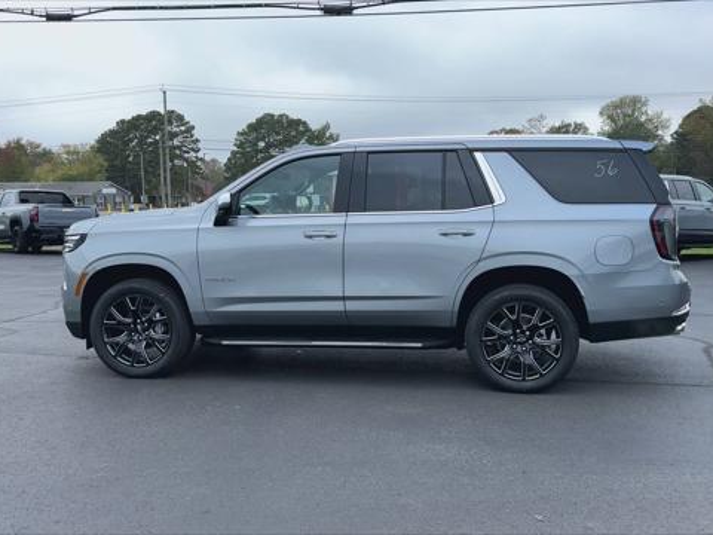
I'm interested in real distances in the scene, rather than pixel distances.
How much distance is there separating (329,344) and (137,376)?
1.71 metres

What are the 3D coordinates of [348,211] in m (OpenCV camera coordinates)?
(-0.06, -0.44, 6.07)

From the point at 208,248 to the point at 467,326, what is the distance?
2.17 meters

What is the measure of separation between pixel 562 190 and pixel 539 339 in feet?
3.80

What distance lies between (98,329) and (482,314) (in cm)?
320

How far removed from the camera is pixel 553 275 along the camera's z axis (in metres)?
5.86

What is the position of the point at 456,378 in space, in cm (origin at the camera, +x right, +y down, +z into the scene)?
(85, 94, 644)

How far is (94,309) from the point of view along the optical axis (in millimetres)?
6451

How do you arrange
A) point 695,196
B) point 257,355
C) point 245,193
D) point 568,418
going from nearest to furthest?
point 568,418 < point 245,193 < point 257,355 < point 695,196

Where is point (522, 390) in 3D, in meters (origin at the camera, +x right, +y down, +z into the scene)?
(1.28, 0.95, 5.87)

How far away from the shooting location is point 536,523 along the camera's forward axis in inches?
145

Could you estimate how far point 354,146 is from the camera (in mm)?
6220

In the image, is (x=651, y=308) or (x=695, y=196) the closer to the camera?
(x=651, y=308)

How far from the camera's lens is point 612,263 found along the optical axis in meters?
5.66

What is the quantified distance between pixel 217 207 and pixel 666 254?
3526 mm

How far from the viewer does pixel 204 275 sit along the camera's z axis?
621 cm

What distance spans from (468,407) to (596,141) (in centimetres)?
230

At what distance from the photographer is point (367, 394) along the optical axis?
5.97 meters

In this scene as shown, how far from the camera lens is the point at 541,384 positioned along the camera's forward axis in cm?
584

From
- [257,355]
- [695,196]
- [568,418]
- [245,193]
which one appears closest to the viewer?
[568,418]

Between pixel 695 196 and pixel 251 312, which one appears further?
pixel 695 196

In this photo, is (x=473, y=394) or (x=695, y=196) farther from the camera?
(x=695, y=196)

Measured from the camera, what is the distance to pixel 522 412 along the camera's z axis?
215 inches
